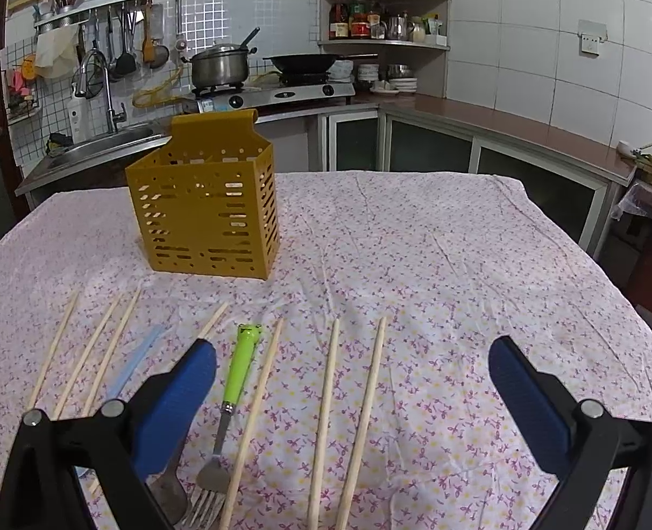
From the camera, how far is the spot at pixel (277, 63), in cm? ~131.2 cm
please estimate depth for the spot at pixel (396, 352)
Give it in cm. ~27.2 cm
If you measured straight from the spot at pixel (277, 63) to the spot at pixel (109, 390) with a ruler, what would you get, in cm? ~149.9 cm
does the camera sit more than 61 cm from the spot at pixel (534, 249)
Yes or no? No
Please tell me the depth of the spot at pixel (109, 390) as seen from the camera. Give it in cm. ~22.8 cm
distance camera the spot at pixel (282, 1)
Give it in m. ~1.377 m
